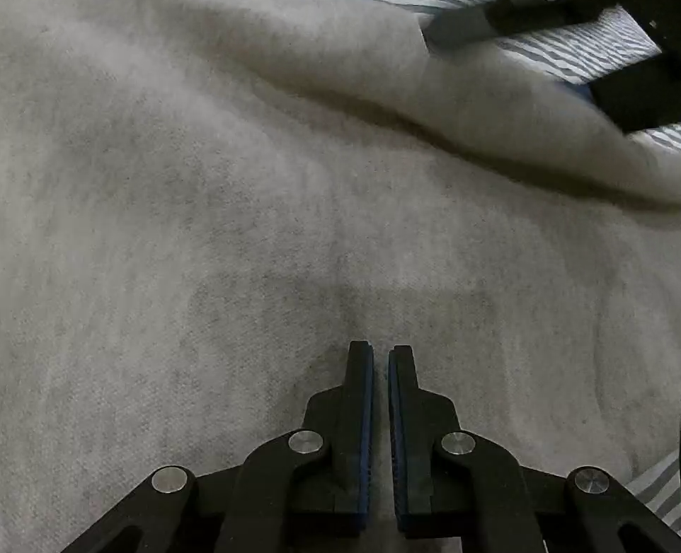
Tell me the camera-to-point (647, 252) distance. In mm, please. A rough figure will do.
192 mm

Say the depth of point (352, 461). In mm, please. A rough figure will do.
78 mm

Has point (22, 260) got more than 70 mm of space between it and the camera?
yes

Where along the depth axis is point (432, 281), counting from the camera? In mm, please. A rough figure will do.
140 mm

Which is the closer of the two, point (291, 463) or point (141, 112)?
point (291, 463)

